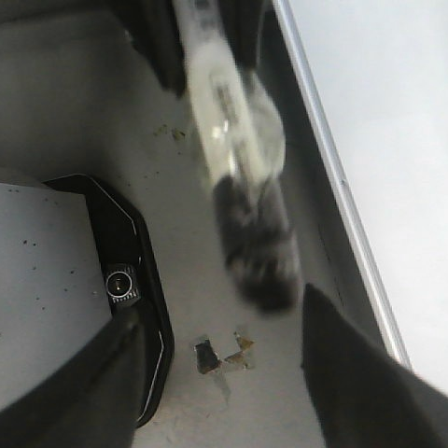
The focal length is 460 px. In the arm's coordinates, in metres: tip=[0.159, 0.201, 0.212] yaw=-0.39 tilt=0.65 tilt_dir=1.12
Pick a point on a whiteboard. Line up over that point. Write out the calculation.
Whiteboard: at (426, 140)
Going straight down, the gripper lands at: (206, 348)
Error right in the image ≈ 0.161 m
Error up in the image ≈ 0.141 m
Image right, in the arm's axes = (cos(yaw), sin(yaw)) = (cos(-0.39), sin(-0.39)) = (0.925, -0.380)
Image up, in the arm's axes = (-sin(yaw), cos(yaw)) = (0.380, 0.925)
Move = error right × image right + error up × image up = 0.161 × (0.925, -0.380) + 0.141 × (0.380, 0.925) = (0.203, 0.069) m
Goal = tip + move = (0.159, 0.201) + (0.203, 0.069) = (0.362, 0.270) m
Length of the move = √(0.203² + 0.069²) = 0.214 m
Lined up already (within 0.02 m)? 0.214 ≥ 0.02, so no
